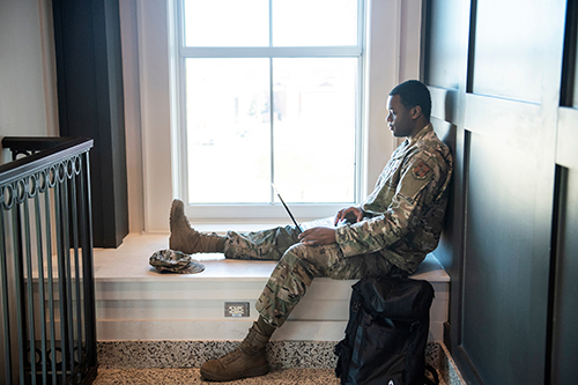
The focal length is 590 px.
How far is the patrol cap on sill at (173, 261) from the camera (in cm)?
275.2
